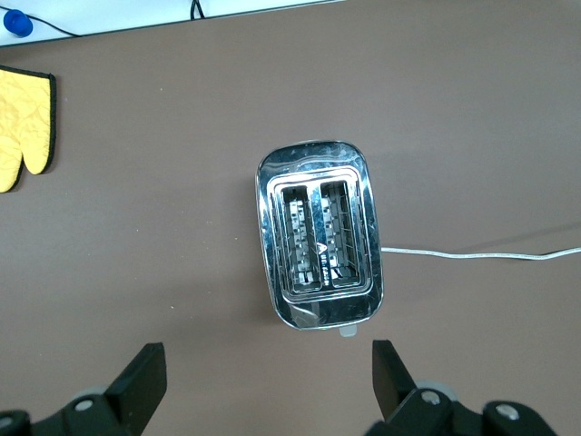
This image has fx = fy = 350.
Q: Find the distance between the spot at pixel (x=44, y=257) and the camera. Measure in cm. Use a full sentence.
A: From the viewpoint of this photo, the spot at pixel (x=44, y=257) is 64.0 centimeters away.
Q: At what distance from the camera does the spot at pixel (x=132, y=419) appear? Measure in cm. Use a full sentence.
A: From the viewpoint of this photo, the spot at pixel (x=132, y=419) is 11.8 centimeters away.
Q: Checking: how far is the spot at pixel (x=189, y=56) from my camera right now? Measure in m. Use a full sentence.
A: Looking through the camera, the spot at pixel (x=189, y=56) is about 0.642 meters away.
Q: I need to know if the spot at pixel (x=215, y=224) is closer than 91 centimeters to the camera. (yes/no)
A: Yes
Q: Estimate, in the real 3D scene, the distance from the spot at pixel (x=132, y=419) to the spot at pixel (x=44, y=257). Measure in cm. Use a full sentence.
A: In the real scene, the spot at pixel (x=132, y=419) and the spot at pixel (x=44, y=257) are separated by 65.7 centimeters, point to point.
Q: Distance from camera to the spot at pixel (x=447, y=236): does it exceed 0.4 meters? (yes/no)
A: Yes
